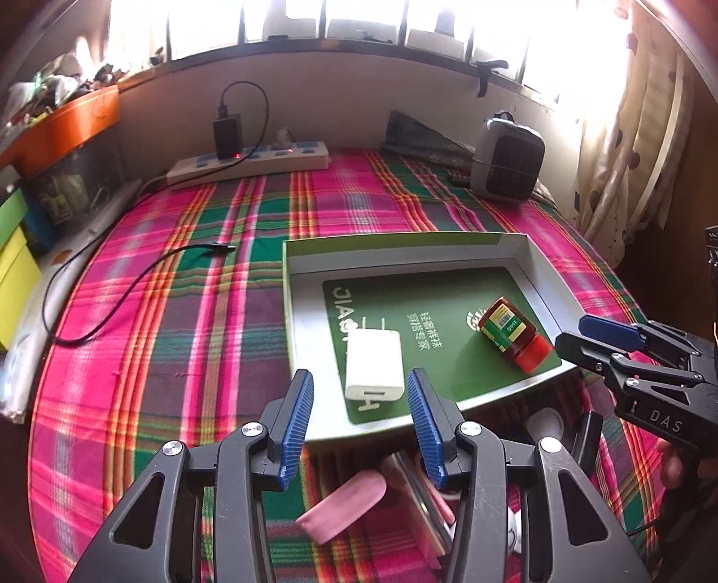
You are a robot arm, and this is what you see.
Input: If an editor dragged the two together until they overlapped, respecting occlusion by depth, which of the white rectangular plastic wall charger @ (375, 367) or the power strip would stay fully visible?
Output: The white rectangular plastic wall charger
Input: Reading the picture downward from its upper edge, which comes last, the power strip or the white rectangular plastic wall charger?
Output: The white rectangular plastic wall charger
